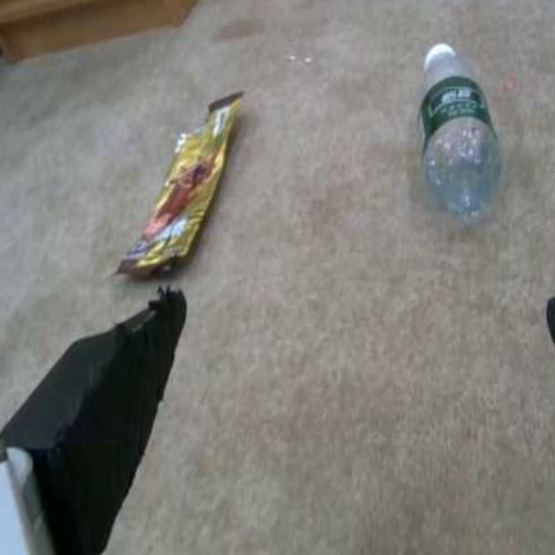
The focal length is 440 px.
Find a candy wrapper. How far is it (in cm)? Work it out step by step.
Pixel: (183, 192)
Endpoints: (148, 274), (231, 94)
Apparent span = sqrt((231 - 148)^2 + (274 - 94)^2) = 198 px
Real span ≈ 20.5 cm
Depth = focal length * real span / apparent span = 440 * 20.5 / 198 = 45.6 cm
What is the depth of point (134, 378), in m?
0.10
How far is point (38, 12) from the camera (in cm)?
80.3
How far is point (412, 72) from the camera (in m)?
0.49
